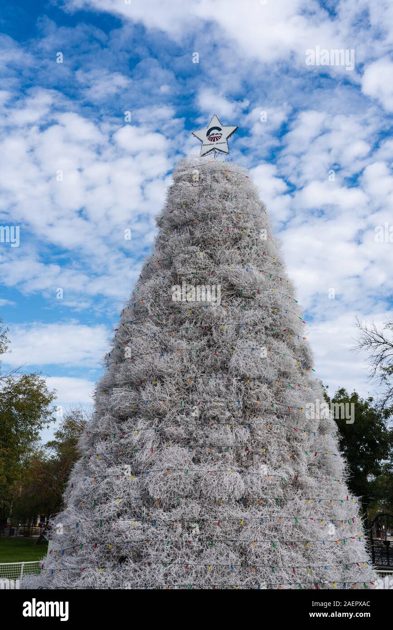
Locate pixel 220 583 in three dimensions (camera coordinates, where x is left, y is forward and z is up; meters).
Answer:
(-0.26, 4.76, -2.91)

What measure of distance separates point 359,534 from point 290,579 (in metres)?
1.69

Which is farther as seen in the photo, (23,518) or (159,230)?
(23,518)

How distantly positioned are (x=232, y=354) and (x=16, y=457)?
15225 mm

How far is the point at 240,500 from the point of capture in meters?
5.18

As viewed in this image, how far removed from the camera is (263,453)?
5.51 m

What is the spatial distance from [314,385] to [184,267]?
2.67 meters

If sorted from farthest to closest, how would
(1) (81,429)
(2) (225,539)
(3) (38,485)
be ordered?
(3) (38,485), (1) (81,429), (2) (225,539)

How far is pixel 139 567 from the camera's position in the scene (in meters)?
4.93

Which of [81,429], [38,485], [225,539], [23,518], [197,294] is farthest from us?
[23,518]

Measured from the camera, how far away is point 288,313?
6652mm

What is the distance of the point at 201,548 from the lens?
194 inches

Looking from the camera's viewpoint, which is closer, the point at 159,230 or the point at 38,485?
the point at 159,230

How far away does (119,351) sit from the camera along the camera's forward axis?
6.76m

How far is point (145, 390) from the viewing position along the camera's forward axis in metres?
5.91

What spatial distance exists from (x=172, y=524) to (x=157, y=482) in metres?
0.48

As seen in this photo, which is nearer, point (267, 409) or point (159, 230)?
point (267, 409)

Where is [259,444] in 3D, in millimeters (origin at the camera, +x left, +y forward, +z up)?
(-795, 5559, -1638)

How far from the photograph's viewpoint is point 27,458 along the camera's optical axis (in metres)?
20.4

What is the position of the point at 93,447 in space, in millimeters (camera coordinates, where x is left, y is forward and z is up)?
(1471, 6270, -1880)

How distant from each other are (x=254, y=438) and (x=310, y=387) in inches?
56.3

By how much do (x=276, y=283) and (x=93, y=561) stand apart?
4484 millimetres

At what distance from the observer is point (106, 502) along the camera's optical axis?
5.35m
